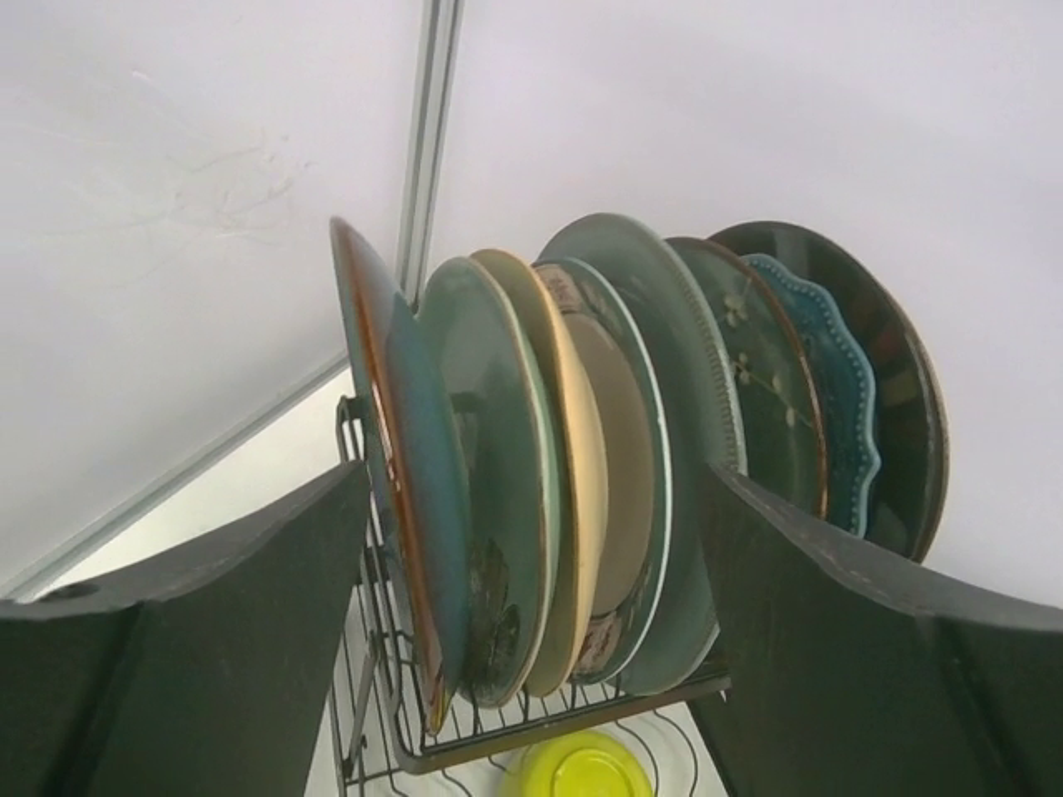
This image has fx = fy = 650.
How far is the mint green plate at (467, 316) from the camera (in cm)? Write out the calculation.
Physical span ~ 16.7 cm
Edges: (472, 261), (523, 679)
Span in the image = sqrt((523 - 472)**2 + (679 - 261)**2) = 421 px
Distance from the camera = focal length * physical span / span in the image = 650 * 16.7 / 421 = 25.8 cm
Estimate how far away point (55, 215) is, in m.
0.433
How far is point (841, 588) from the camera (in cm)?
8.1
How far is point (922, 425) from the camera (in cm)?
25.9
